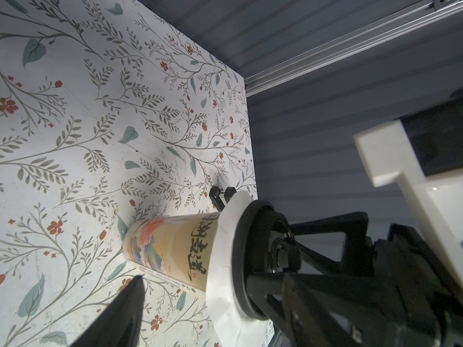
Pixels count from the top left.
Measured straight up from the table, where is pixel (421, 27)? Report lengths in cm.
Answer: 37.2
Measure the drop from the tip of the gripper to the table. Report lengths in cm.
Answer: 18.3
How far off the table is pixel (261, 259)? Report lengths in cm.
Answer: 18.6
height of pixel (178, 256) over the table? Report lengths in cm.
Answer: 11.2
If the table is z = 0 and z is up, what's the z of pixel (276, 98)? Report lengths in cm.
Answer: 6.8
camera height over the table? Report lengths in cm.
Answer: 24.7
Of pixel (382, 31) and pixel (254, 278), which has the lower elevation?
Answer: pixel (254, 278)
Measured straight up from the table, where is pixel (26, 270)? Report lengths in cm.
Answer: 0.0
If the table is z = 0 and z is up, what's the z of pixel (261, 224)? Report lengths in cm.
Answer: 18.3
